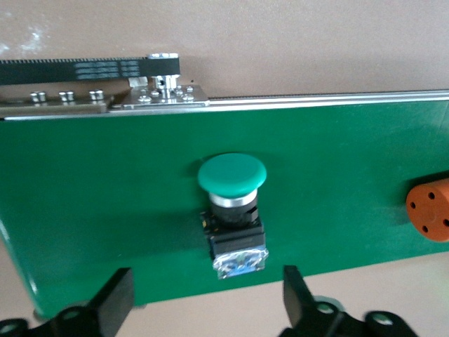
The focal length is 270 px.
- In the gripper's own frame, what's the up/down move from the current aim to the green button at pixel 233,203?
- Up by 4.3 centimeters
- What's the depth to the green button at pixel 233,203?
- 16.4 centimeters
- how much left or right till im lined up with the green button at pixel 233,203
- Right by 1.4 centimeters
